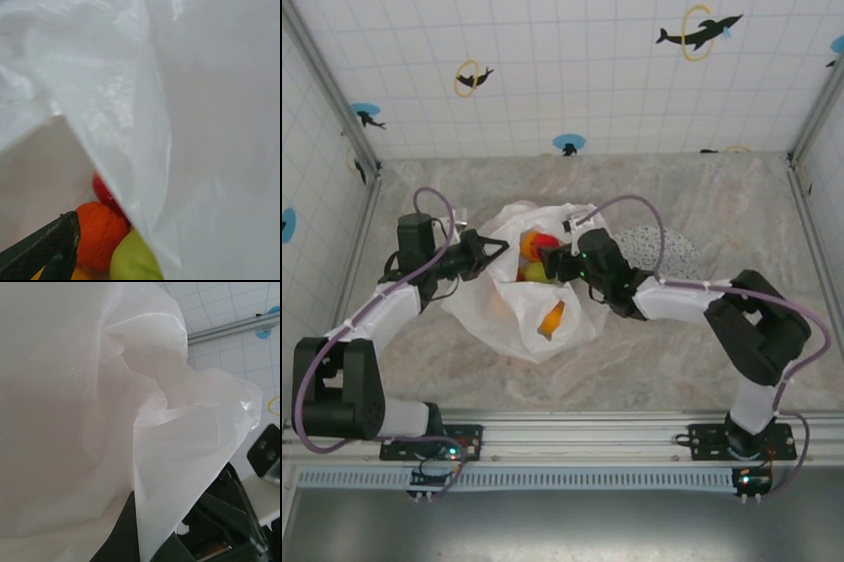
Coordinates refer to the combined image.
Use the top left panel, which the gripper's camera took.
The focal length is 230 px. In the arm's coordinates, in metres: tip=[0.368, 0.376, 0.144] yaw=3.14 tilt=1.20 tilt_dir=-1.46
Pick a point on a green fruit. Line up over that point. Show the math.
Green fruit: pixel (131, 259)
Going straight down, the gripper lands at: (221, 278)
Gap right in the image ≈ -0.056 m
Gap up in the image ≈ 0.007 m
Image right, in the arm's axes = (cos(yaw), sin(yaw)) = (cos(3.14), sin(3.14)) = (-1.000, 0.002)
Image up, in the arm's axes = (-sin(yaw), cos(yaw)) = (-0.002, -1.000)
Move = gap right · image right + gap up · image up = -0.056 · (-1.000, 0.002) + 0.007 · (-0.002, -1.000) = (0.056, -0.007) m
Goal = tip + move = (0.368, 0.376) + (0.056, -0.007) = (0.424, 0.369) m
Distance to move = √(0.056² + (-0.007)²) = 0.056 m
Already lined up (within 0.02 m)? 0.056 ≥ 0.02, so no
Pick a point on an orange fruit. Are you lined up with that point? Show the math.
Orange fruit: pixel (98, 234)
Going straight down, the gripper lands at: (221, 278)
Gap right in the image ≈ -0.097 m
Gap up in the image ≈ 0.033 m
Image right, in the arm's axes = (cos(yaw), sin(yaw)) = (cos(3.14), sin(3.14)) = (-1.000, 0.002)
Image up, in the arm's axes = (-sin(yaw), cos(yaw)) = (-0.002, -1.000)
Move = gap right · image right + gap up · image up = -0.097 · (-1.000, 0.002) + 0.033 · (-0.002, -1.000) = (0.097, -0.033) m
Goal = tip + move = (0.368, 0.376) + (0.097, -0.033) = (0.465, 0.343) m
Distance to move = √(0.097² + (-0.033)²) = 0.102 m
Lined up (within 0.02 m)? 0.102 ≥ 0.02, so no
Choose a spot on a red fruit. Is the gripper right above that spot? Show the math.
Red fruit: pixel (104, 193)
Going straight down, the gripper lands at: (221, 278)
Gap right in the image ≈ -0.107 m
Gap up in the image ≈ 0.079 m
Image right, in the arm's axes = (cos(yaw), sin(yaw)) = (cos(3.14), sin(3.14)) = (-1.000, 0.002)
Image up, in the arm's axes = (-sin(yaw), cos(yaw)) = (-0.002, -1.000)
Move = gap right · image right + gap up · image up = -0.107 · (-1.000, 0.002) + 0.079 · (-0.002, -1.000) = (0.107, -0.079) m
Goal = tip + move = (0.368, 0.376) + (0.107, -0.079) = (0.475, 0.297) m
Distance to move = √(0.107² + (-0.079)²) = 0.133 m
Lined up (within 0.02 m)? 0.133 ≥ 0.02, so no
